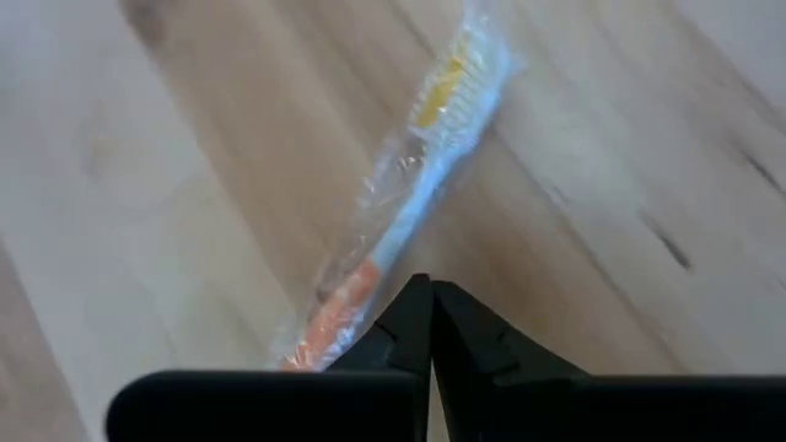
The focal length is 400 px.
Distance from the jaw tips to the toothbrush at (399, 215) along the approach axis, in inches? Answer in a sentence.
The remaining forward travel before the fingers are even with the toothbrush at (399, 215) is 0.3 inches.

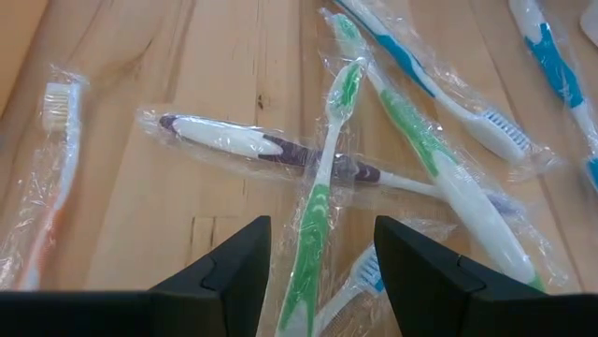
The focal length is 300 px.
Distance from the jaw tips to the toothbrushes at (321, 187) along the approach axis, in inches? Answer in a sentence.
The remaining forward travel before the fingers are even with the toothbrushes at (321, 187) is 1.5 inches.

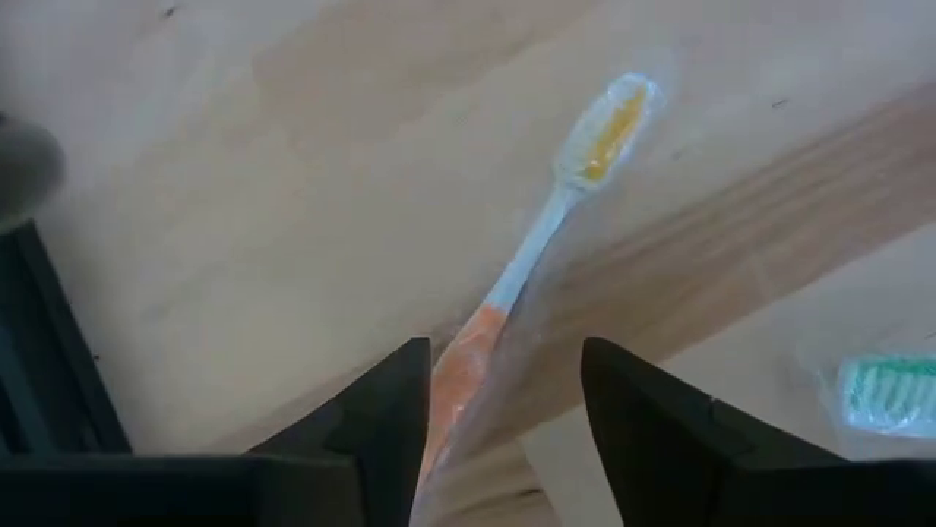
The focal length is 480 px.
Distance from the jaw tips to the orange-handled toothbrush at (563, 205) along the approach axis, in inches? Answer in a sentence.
The remaining forward travel before the fingers are even with the orange-handled toothbrush at (563, 205) is 0.8 inches.

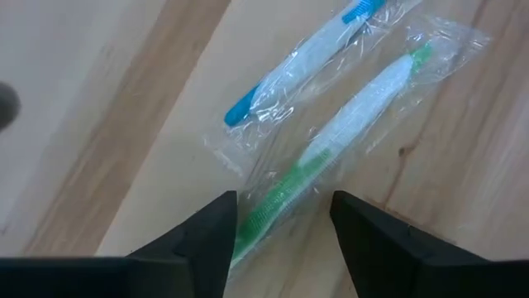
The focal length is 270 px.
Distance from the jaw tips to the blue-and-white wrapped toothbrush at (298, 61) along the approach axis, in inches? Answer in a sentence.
The remaining forward travel before the fingers are even with the blue-and-white wrapped toothbrush at (298, 61) is 0.5 inches.

